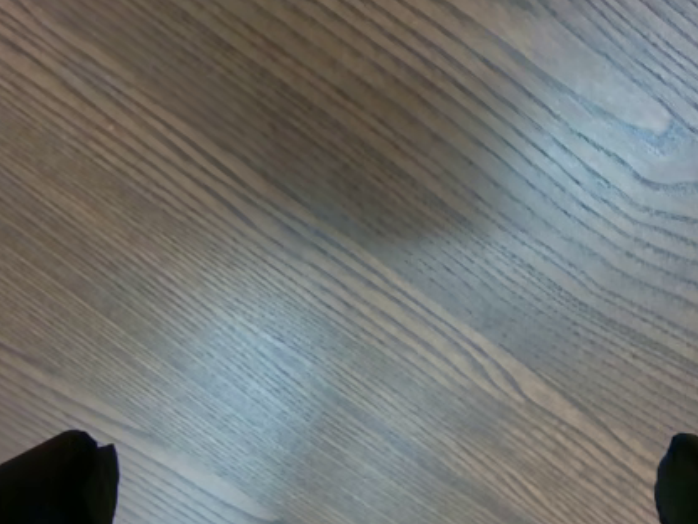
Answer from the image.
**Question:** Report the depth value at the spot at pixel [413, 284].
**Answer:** 0.255m

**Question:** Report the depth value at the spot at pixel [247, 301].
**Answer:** 0.272m

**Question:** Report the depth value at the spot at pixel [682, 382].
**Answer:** 0.250m

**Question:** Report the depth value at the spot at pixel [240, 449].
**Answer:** 0.301m

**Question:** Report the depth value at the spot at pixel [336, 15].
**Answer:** 0.224m

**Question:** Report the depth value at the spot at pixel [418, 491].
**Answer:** 0.293m

